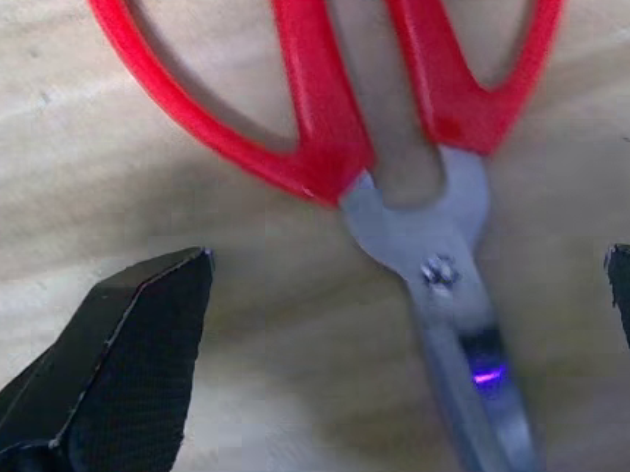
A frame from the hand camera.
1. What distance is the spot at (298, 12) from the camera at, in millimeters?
100mm
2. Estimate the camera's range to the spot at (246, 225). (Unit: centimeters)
10.6cm
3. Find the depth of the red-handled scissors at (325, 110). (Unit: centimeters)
10.2cm
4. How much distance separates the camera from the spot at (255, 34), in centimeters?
10.4cm
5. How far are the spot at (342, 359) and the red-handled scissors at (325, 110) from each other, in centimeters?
4.5cm
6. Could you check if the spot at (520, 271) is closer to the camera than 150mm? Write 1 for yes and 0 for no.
1
